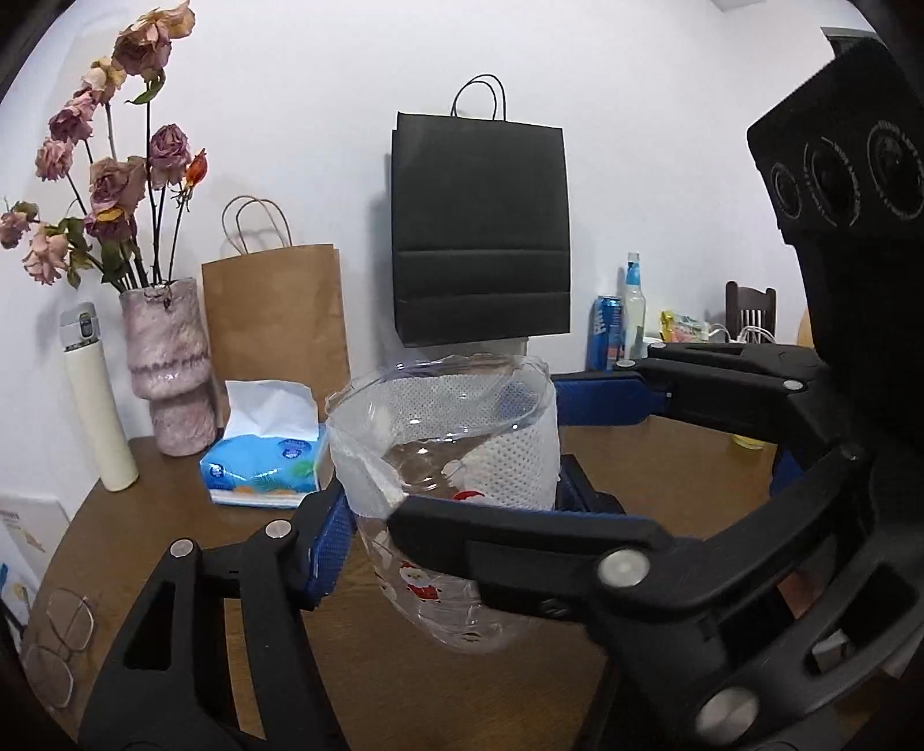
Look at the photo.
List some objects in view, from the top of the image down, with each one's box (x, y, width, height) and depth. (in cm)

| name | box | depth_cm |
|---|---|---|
| black paper bag | [392, 113, 178, 233] | 44.8 |
| dried rose | [184, 149, 24, 42] | 23.1 |
| brown paper bag | [202, 196, 148, 224] | 43.8 |
| clear glass bottle | [623, 252, 23, 107] | 70.5 |
| pink marbled vase | [120, 278, 97, 178] | 34.2 |
| dark wooden chair | [725, 281, 52, 61] | 84.3 |
| blue tissue pack | [200, 424, 125, 84] | 29.5 |

